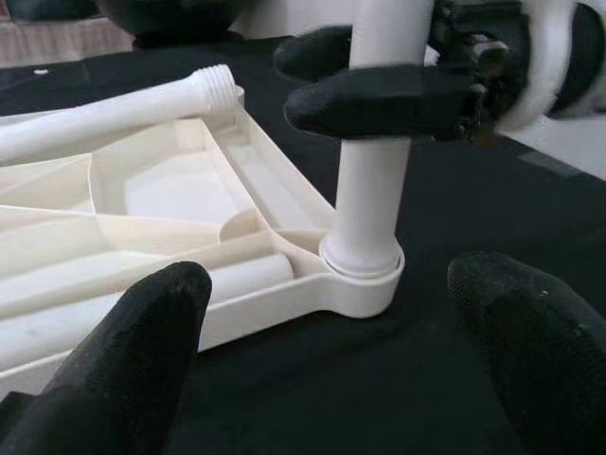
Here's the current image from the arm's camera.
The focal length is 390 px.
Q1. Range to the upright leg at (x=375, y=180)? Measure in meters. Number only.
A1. 0.189

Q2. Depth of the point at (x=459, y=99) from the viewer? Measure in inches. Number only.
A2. 5.2

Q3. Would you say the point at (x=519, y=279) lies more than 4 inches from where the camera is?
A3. no

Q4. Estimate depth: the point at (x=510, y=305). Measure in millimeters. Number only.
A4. 76

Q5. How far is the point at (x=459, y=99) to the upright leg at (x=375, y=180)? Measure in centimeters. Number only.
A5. 6.4

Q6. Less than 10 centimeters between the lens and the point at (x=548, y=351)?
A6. yes

